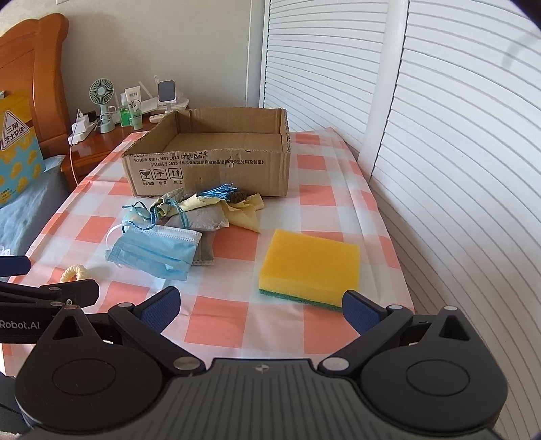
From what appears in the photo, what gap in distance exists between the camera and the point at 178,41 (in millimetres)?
782

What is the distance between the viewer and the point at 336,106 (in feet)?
1.916

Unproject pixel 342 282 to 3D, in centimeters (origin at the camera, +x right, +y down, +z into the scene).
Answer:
(7.7, 4.8, 23.0)

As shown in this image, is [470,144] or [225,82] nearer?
[470,144]

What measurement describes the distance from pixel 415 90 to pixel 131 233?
1.524 ft

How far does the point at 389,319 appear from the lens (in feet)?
0.253

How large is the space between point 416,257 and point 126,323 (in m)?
0.469

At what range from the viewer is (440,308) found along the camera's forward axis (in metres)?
0.355

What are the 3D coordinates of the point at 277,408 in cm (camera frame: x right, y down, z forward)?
(0.3, 3.6, 4.2)

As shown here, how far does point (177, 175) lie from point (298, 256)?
0.213m

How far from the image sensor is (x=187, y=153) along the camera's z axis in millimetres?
323

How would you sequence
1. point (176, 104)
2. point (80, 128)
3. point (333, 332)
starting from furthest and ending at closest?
point (176, 104) → point (80, 128) → point (333, 332)

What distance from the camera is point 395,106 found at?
36.7cm

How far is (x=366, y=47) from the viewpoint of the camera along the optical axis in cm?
40.9

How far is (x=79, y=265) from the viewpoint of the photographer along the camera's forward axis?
251mm

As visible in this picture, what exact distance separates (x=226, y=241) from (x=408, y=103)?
374mm

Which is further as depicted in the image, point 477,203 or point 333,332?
point 477,203

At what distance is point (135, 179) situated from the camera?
1.149 ft

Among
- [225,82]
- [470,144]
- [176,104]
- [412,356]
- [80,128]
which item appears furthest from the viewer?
[225,82]

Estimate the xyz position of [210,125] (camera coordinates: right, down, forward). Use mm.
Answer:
(-117, -243, 529)

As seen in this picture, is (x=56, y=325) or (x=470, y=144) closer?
(x=56, y=325)

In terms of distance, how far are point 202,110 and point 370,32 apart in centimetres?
41.8

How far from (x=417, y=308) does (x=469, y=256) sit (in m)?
0.171
